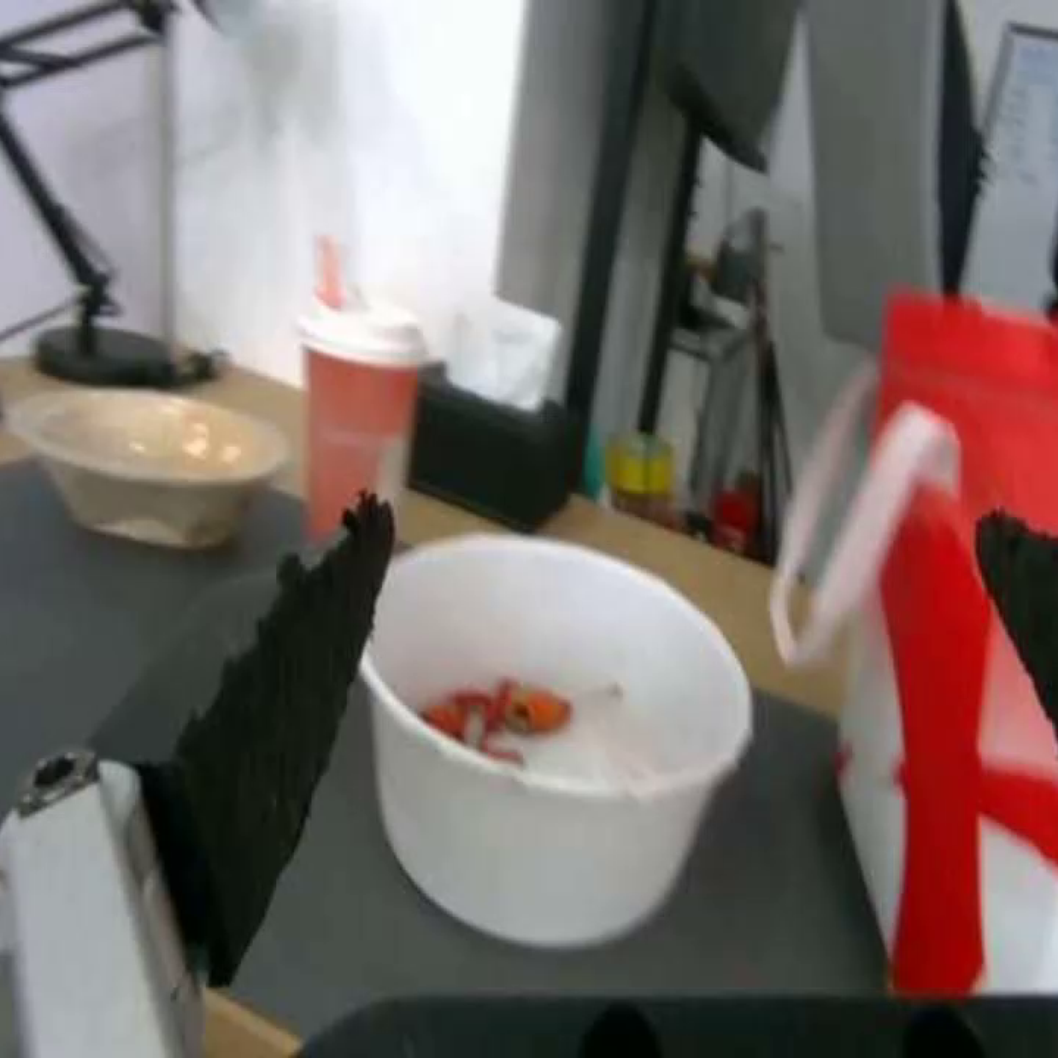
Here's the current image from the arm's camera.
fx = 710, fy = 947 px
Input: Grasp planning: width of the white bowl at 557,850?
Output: 17.4 centimetres
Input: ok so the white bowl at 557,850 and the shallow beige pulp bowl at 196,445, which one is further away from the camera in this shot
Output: The shallow beige pulp bowl
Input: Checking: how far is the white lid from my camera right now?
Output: 48.6 centimetres
